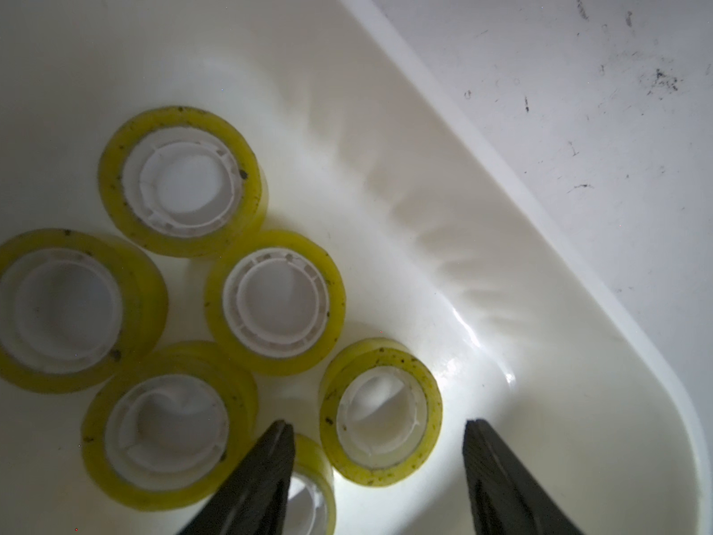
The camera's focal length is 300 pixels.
Question: Are my finger tips less than 100 millimetres off from the tape rolls at x=274, y=303? (yes/no)
Answer: yes

